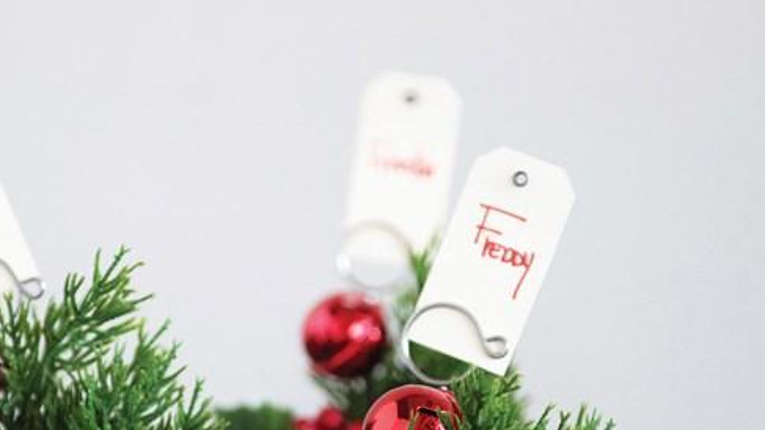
does the metal ring clip located at (486, 341) exceed 300 mm in distance from the camera
Yes
Judging from the image, how far is the white paper tag located at (494, 258) from the metal ring clip located at (486, 341) in mm? Digits only.
22
Seen from the camera, which is farther off, the spot at (373, 173) or the spot at (479, 255)?
spot at (373, 173)
